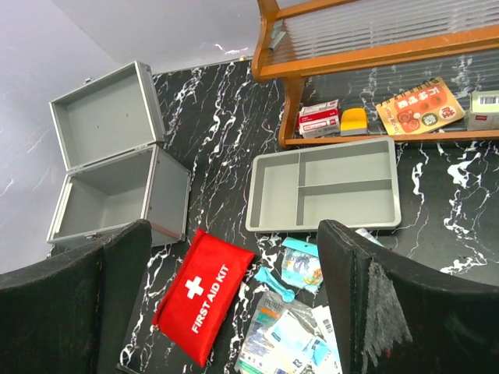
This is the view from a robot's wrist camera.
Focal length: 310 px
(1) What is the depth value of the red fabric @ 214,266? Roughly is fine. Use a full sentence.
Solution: The red fabric @ 214,266 lies at roughly 51 centimeters from the camera.
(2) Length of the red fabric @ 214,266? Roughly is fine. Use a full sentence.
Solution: Taking its longest dimension, the red fabric @ 214,266 measures about 18 centimeters.
